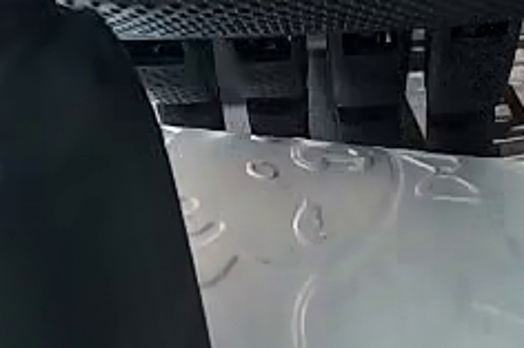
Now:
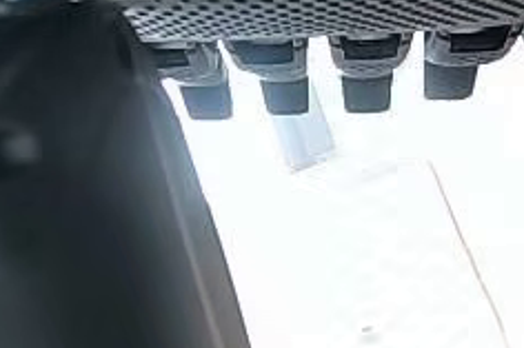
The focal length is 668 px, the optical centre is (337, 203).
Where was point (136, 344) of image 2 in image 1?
on the gripper
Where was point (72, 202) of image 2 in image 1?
on the gripper
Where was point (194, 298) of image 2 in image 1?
on the gripper
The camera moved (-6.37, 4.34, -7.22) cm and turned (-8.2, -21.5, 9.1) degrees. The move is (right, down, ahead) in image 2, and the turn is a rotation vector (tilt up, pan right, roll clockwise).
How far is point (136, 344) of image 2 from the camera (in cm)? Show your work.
In image 1: it moves with the camera, so can't triangulate
Depth by eye ≈ 5.5 cm
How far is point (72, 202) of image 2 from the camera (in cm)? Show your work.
In image 1: it moves with the camera, so can't triangulate
Depth by eye ≈ 5.0 cm
